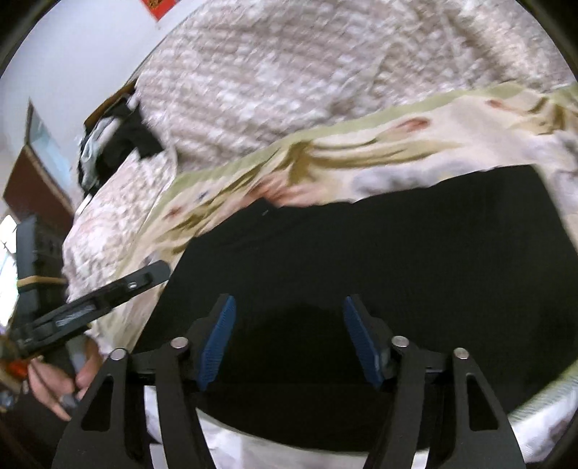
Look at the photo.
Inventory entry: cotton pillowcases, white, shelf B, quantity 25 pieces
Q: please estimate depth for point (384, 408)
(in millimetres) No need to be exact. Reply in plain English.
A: The camera is 86 mm from point (384, 408).
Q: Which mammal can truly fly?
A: The bat
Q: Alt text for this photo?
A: A gripper is poised over dark clothing spread on a patterned bed, with another gripper at the left.
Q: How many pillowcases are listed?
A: The entry lists 25 pieces.
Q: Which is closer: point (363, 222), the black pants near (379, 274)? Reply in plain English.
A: I'd say the black pants near (379, 274).
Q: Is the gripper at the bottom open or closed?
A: The gripper at the bottom is open.
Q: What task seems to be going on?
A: Handling or folding clothing
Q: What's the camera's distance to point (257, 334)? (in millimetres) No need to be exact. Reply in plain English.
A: It's roughly 157 mm from the lens.
